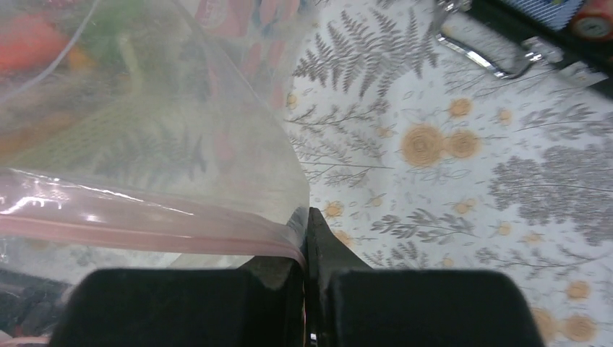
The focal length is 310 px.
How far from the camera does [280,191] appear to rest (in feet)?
1.115

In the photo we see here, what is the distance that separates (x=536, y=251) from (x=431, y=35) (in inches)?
9.91

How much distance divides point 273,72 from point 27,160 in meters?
0.277

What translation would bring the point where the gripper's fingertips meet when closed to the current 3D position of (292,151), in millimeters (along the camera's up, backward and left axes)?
(48, -214, 19)

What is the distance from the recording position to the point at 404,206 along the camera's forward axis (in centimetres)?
34.1

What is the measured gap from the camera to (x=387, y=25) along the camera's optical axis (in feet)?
1.115

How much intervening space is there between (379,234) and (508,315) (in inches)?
12.76

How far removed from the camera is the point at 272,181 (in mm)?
346

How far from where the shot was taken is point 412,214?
339 millimetres

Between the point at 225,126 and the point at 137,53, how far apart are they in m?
0.121

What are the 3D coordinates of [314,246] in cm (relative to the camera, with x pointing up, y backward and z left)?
(-2.1, -9.6, -0.2)

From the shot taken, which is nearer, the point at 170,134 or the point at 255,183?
the point at 255,183

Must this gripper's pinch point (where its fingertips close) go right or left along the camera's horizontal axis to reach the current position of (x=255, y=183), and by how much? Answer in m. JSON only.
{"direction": "left", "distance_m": 0.059}

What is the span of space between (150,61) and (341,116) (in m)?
0.223

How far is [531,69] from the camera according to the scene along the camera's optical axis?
317 mm

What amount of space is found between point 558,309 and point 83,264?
0.559 metres

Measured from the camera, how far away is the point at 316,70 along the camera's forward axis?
1.157ft

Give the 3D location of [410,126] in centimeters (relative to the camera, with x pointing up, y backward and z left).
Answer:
(5.4, -33.8, -10.9)

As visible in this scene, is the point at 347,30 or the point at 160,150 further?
the point at 160,150

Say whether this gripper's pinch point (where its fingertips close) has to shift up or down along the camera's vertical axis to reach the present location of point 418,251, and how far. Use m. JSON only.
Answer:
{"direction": "down", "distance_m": 0.062}

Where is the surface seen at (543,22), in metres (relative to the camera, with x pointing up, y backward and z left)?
(0.143, -0.284, -0.216)

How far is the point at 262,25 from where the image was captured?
35.3 centimetres

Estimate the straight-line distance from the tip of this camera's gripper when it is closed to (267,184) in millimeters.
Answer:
201

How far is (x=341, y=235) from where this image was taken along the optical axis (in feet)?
1.155

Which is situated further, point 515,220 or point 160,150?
point 160,150
